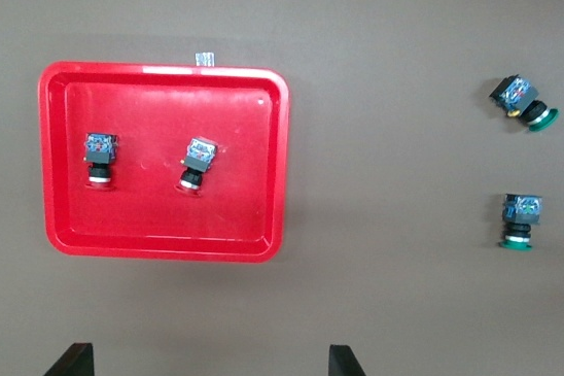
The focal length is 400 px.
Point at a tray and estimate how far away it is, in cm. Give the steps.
Location: (162, 243)
Edge pixels: (42, 158), (286, 166)
Size in the image = √((286 - 42)² + (166 - 158)²) = 244 px
True size ≈ 33.3 cm
Depth = focal length · true size / size in the image = 400 · 33.3 / 244 = 54.6 cm
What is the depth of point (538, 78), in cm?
54.0
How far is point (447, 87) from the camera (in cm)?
54.4
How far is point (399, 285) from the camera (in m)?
0.599
